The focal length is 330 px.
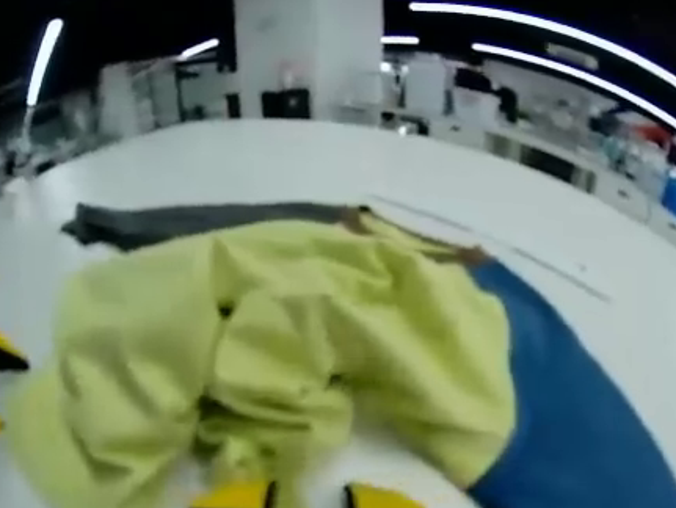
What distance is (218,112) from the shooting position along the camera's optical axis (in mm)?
5178

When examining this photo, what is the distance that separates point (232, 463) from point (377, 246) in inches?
6.39

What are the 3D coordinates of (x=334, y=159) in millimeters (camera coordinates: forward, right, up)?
(587, -3, 174)

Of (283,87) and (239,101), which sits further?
(239,101)

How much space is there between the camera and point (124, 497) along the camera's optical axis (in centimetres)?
8.5

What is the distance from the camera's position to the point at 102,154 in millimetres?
1036

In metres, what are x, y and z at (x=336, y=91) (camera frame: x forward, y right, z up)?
(2.672, 0.023, 1.449)

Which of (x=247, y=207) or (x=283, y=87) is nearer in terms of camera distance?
(x=247, y=207)

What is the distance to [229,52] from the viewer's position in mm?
2787

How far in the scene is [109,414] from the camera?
8.7 cm

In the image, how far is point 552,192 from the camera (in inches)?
23.13

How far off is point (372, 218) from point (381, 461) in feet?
0.799

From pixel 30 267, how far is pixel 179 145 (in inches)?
26.90

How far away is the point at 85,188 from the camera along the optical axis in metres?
0.549

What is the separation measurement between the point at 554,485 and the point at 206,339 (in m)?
0.164

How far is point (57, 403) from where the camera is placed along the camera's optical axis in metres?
0.120

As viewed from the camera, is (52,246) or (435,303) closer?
(435,303)

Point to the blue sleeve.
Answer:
(577,457)
